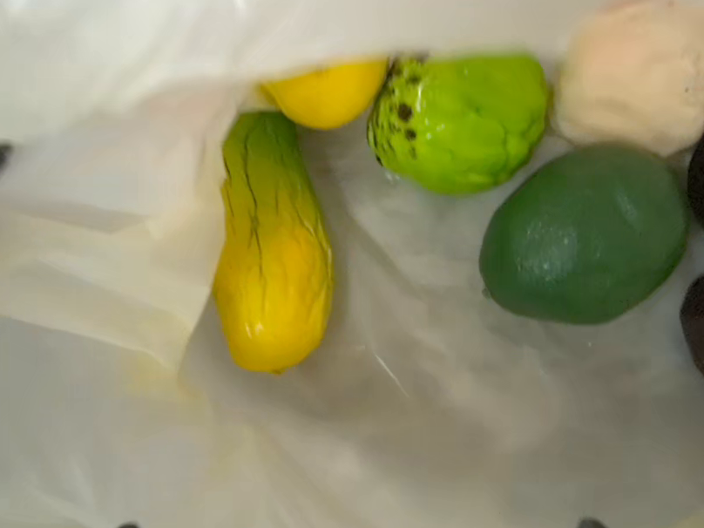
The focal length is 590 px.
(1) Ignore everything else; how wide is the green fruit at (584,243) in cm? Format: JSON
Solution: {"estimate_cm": 8.0}
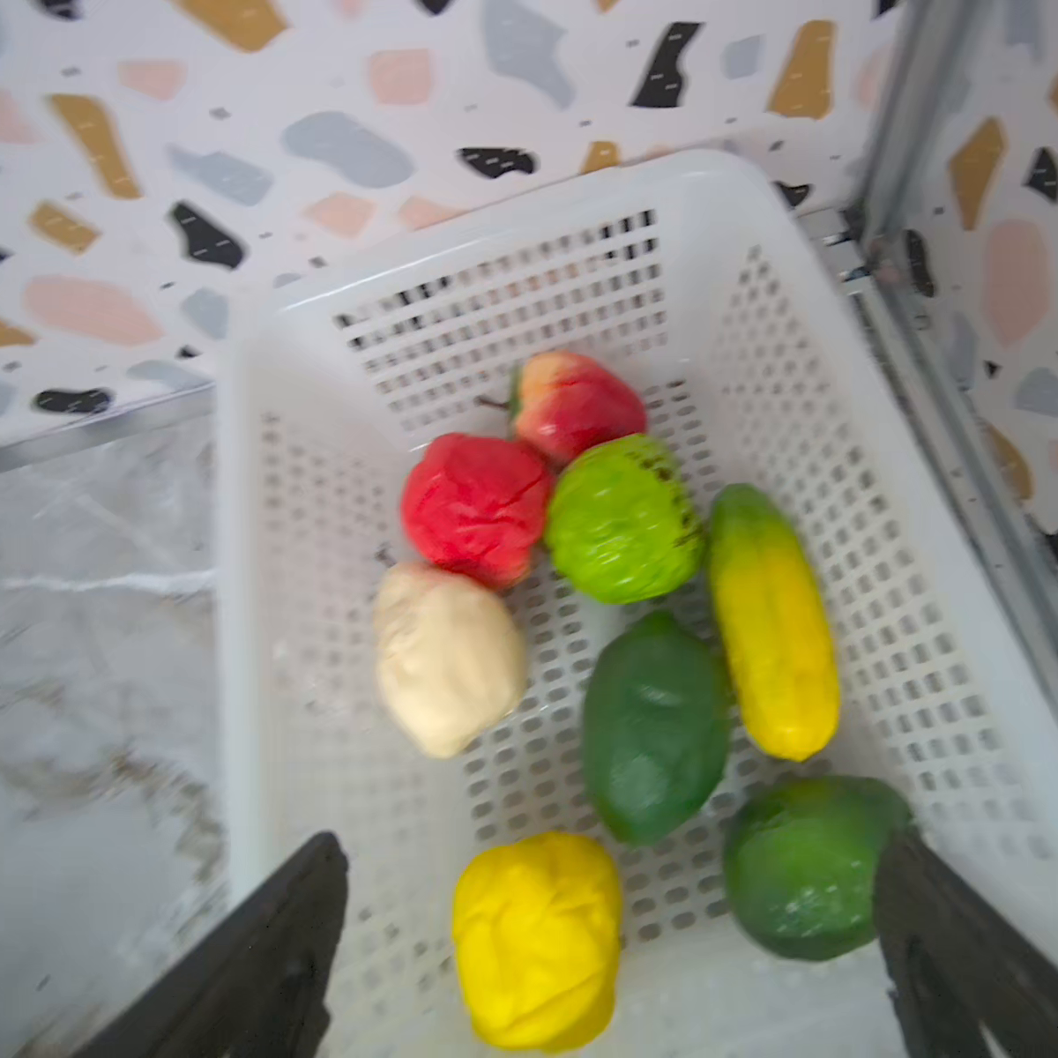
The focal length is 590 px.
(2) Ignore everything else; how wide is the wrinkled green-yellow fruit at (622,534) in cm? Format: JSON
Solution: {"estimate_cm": 6.7}
